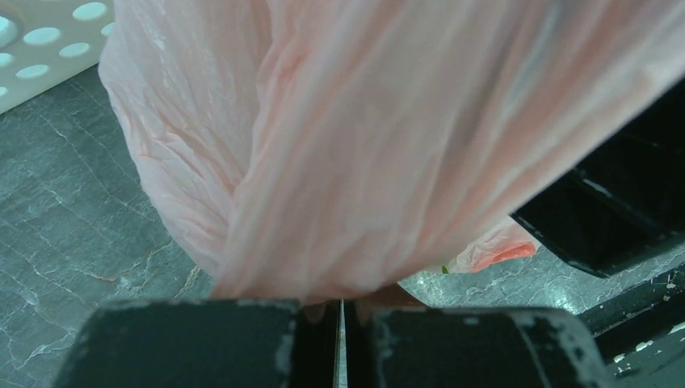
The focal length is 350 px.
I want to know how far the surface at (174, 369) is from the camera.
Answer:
~30 mm
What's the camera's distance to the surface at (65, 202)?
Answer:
~139 mm
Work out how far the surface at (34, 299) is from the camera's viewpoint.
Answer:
~141 mm
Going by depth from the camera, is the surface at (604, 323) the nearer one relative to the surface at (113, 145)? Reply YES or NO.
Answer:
NO
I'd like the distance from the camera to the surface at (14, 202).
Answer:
~136 mm
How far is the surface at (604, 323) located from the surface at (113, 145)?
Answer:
~263 mm
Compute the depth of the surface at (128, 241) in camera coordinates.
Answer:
~144 mm
